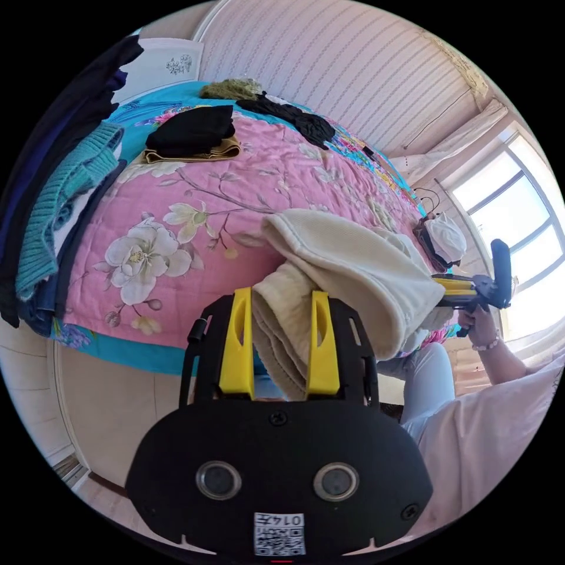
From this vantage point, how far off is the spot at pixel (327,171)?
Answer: 53.0 cm.
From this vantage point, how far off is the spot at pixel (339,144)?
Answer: 80.0 cm.
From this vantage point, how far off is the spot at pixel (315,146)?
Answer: 56.2 cm.
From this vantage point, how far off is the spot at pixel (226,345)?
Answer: 7.6 cm.
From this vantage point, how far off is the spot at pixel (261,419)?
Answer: 4.5 cm.
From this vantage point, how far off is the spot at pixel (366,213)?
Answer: 53.1 cm.
